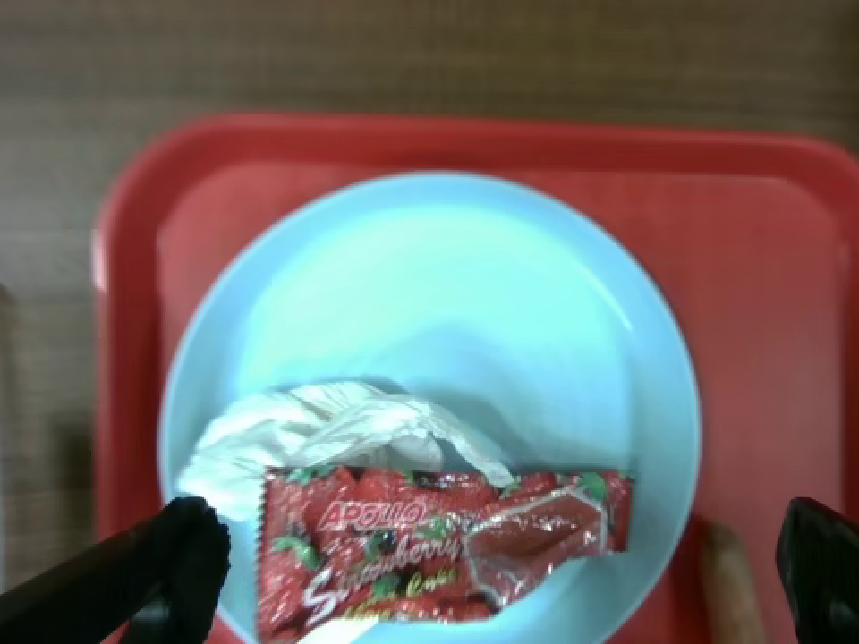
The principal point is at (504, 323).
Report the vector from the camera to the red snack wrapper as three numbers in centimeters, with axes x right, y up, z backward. [-3.5, -6.9, -18.1]
